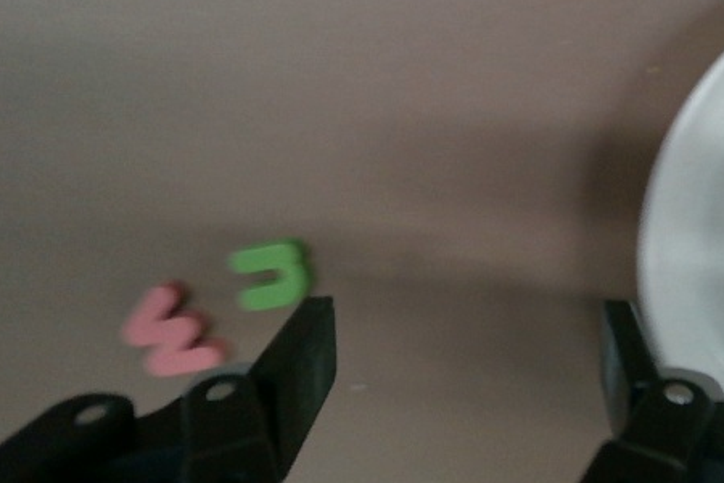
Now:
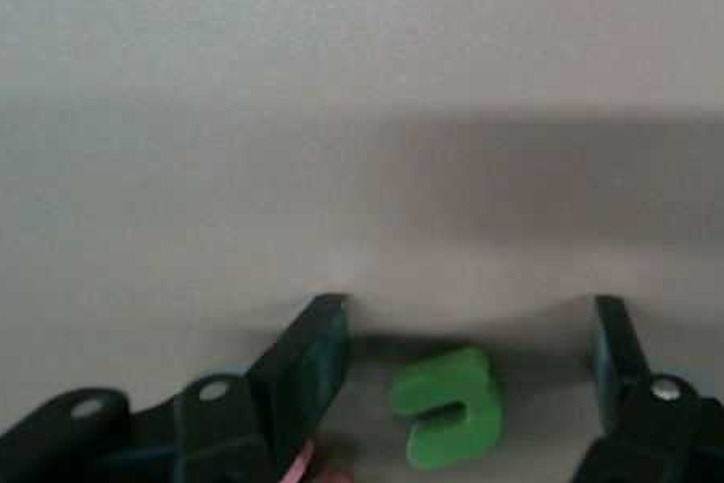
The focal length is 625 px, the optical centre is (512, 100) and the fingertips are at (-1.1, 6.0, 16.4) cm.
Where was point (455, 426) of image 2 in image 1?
[274, 284]
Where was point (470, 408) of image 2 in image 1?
[285, 274]
